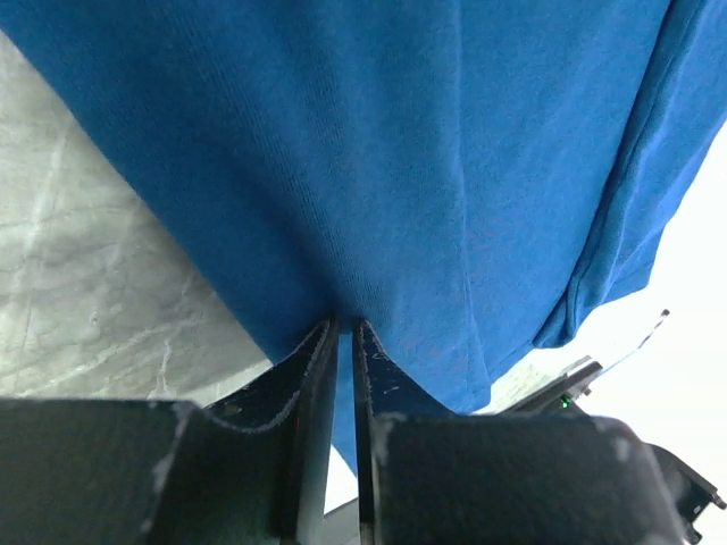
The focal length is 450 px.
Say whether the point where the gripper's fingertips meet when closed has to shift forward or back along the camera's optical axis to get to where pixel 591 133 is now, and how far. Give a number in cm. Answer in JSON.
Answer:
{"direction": "forward", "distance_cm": 2.5}

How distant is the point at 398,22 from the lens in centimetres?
9.4

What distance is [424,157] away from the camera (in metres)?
0.124

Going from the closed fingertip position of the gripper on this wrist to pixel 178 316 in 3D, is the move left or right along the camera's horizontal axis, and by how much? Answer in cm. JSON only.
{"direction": "left", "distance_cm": 4.0}

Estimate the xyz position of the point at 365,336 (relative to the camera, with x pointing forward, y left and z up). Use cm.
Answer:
(12.2, -0.1, -1.7)

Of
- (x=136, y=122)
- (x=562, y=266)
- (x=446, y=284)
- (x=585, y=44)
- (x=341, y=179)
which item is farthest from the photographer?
(x=562, y=266)

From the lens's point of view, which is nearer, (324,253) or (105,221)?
(105,221)

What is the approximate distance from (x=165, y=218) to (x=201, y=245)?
0.037 feet

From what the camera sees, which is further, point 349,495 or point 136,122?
point 136,122

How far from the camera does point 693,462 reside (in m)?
0.638

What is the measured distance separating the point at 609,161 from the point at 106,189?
20.1 cm

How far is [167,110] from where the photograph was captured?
8.1cm

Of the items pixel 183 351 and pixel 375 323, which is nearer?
pixel 183 351

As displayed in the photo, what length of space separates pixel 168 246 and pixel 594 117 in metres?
0.159

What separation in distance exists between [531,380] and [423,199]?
306mm

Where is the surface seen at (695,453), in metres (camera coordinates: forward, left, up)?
(0.632, -0.480, -0.256)

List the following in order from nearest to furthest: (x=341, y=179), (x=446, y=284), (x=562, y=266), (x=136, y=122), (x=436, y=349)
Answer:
(x=136, y=122) < (x=341, y=179) < (x=446, y=284) < (x=436, y=349) < (x=562, y=266)

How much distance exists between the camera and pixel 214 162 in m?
0.092

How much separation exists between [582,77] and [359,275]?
100 millimetres

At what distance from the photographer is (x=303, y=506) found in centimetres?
6.7

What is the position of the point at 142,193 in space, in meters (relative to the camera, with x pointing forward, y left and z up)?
(0.086, 0.043, 0.016)

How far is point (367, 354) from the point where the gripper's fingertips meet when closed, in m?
0.043

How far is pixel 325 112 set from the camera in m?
0.098

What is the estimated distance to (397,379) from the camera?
0.301ft

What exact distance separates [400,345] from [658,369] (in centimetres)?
63.9

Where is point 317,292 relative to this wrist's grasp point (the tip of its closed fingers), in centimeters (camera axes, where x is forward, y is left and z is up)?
(-1.6, 0.7, 1.3)

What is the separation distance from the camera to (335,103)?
0.323 ft
